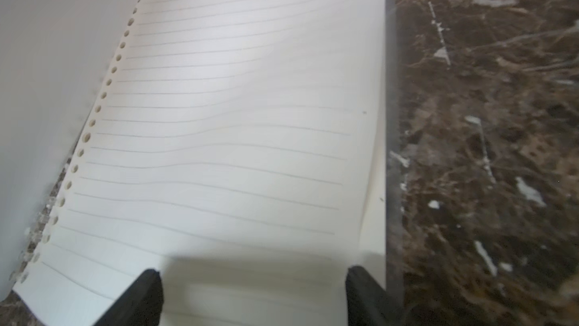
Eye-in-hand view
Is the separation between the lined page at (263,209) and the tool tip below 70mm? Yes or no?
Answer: yes
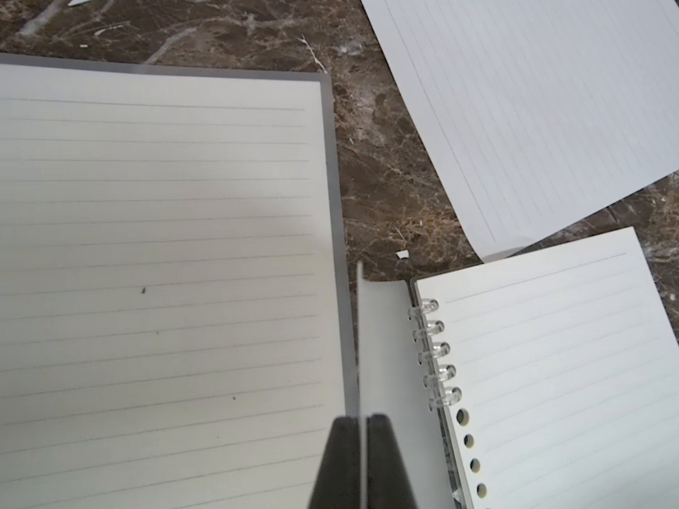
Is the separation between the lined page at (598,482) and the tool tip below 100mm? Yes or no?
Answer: no
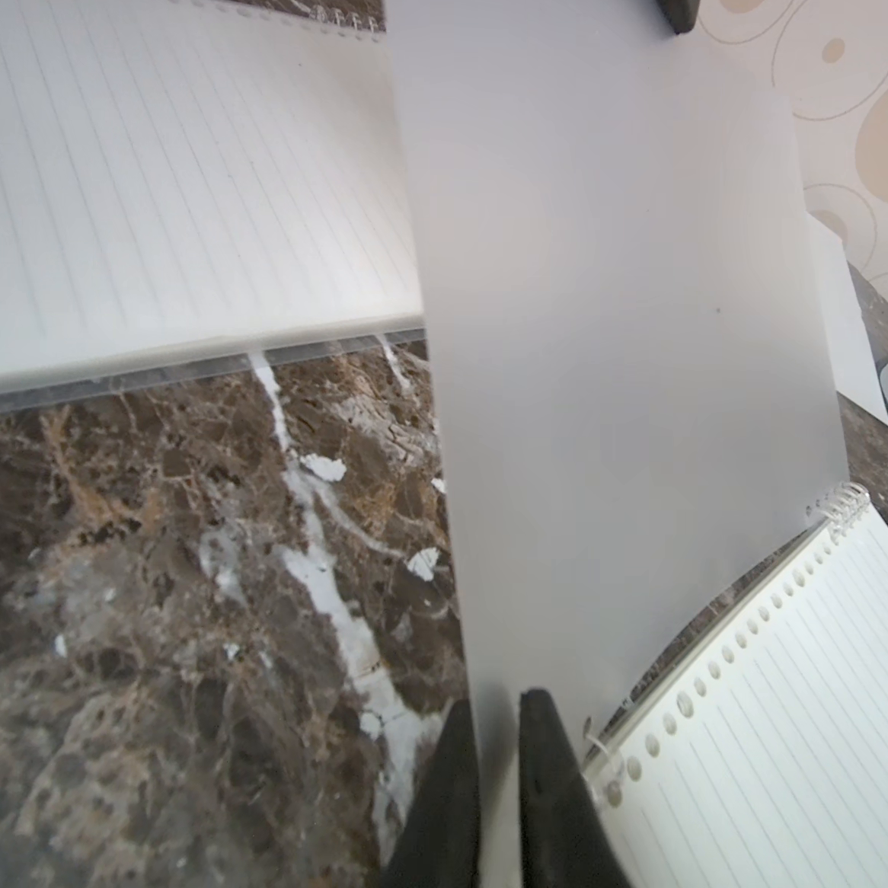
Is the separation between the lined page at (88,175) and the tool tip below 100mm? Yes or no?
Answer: no
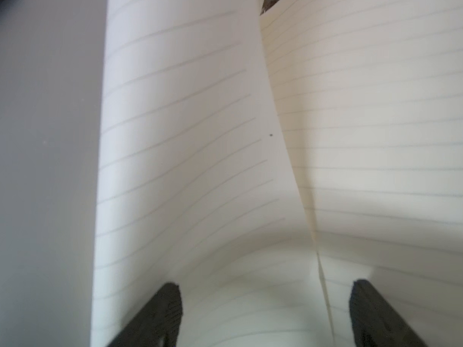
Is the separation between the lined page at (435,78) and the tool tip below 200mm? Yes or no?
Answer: yes
